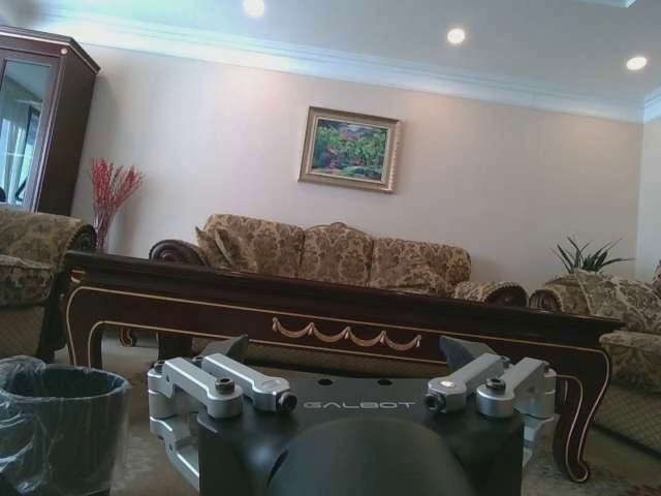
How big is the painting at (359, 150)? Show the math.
Physical span ≈ 78.7 cm
Endpoints: (303, 143), (396, 155)
Apparent span = √((396 - 303)² + (155 - 143)²) = 94 px
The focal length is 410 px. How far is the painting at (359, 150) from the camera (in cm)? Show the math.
Distance = focal length · physical span / apparent span = 410 · 78.7 / 94 = 343.3 cm
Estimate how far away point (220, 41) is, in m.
3.441
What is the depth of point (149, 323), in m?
1.193
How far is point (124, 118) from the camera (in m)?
3.354
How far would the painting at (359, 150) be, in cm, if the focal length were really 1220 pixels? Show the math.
Distance = focal length · physical span / apparent span = 1220 · 78.7 / 94 = 1021.4 cm
